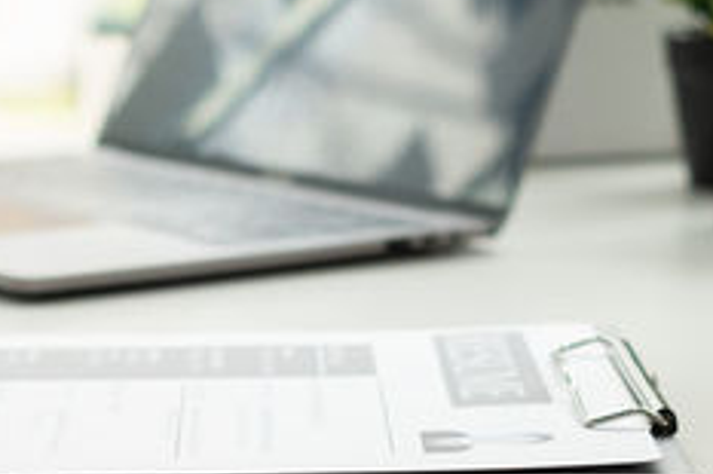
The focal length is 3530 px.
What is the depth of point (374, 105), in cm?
137.6
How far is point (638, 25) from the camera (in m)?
1.552
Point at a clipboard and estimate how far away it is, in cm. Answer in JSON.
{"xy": [573, 368], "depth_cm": 105.8}
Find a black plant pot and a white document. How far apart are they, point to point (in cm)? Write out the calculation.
Black plant pot: pixel (699, 102), depth ≈ 144.3 cm
White document: pixel (188, 408), depth ≈ 104.2 cm
Difference across the image ≈ 22.3 cm
Depth difference = 144.3 - 104.2 = 40.1 cm
Straight-line distance = √(difference across the image² + depth difference²) = √(22.3² + 40.1²) = 45.9 cm
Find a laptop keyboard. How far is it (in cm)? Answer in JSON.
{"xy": [166, 200], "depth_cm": 136.0}
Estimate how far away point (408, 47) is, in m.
1.373
